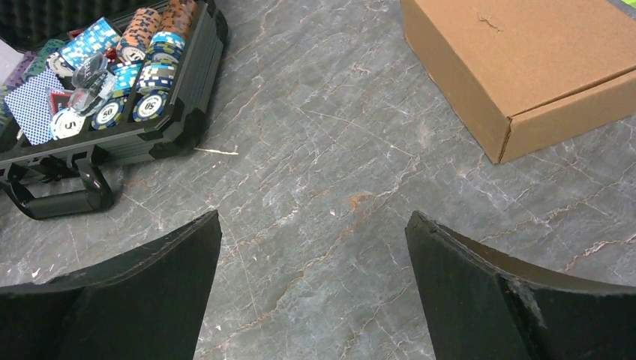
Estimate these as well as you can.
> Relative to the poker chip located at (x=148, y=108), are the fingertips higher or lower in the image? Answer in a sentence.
The fingertips are lower in the image.
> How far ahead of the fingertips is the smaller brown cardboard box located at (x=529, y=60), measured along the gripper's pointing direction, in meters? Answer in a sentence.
Ignoring sideways offset, the smaller brown cardboard box located at (x=529, y=60) is ahead of the fingertips along the approach axis by 0.106 meters.
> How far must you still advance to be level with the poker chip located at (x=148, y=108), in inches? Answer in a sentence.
The forward offset of the poker chip located at (x=148, y=108) from the gripper's fingertips along the gripper's pointing direction is 6.9 inches.
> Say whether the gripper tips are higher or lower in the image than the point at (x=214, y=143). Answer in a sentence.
In the image, the gripper tips appear lower than the point at (x=214, y=143).
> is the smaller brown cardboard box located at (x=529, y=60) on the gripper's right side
Yes
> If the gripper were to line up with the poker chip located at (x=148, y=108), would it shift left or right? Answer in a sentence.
The lateral correction needed for the poker chip located at (x=148, y=108) is to the left.
